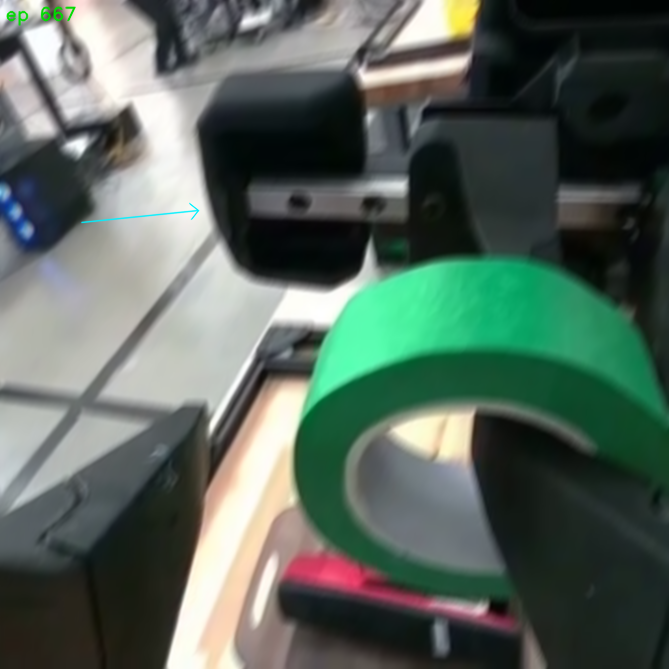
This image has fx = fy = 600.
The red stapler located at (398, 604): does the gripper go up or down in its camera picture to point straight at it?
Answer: down
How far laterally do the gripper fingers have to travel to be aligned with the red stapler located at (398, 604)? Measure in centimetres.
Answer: right: 7.0 cm
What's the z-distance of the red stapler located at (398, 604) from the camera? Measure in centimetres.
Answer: approximately 45.0 cm
